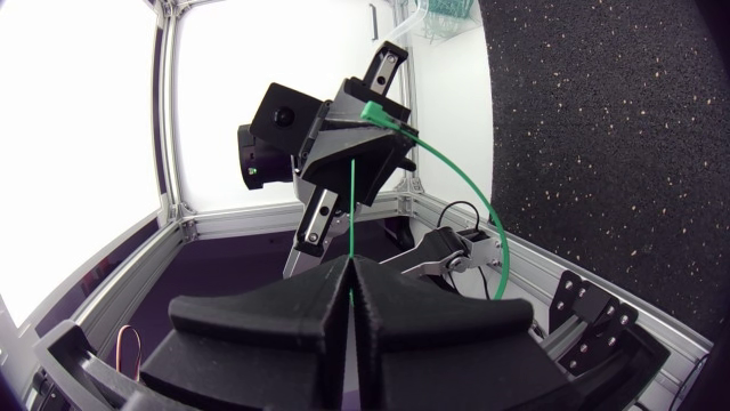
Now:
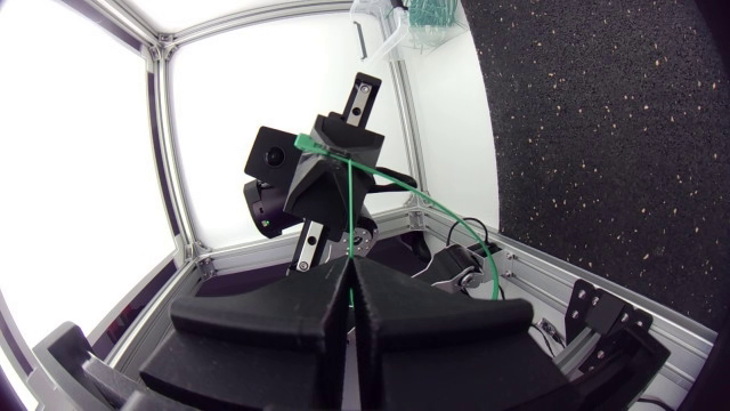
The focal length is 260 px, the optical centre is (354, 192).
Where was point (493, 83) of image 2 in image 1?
[499, 77]
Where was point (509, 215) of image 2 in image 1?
[500, 204]
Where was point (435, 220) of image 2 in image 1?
[423, 207]
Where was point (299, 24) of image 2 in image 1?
[314, 0]
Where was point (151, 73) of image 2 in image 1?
[160, 29]
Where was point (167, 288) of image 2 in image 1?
[146, 246]
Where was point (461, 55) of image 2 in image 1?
[468, 49]
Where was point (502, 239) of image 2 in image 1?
[491, 228]
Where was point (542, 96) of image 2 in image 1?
[545, 93]
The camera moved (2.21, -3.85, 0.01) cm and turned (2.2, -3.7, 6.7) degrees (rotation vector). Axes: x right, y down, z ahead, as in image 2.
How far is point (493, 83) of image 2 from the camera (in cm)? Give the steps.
In image 1: (499, 77)
Lens distortion: too large to triangulate
Depth by eye ≈ 39.9 cm
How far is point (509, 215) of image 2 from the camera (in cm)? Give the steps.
In image 1: (500, 204)
Lens distortion: too large to triangulate
Depth by eye ≈ 44.1 cm
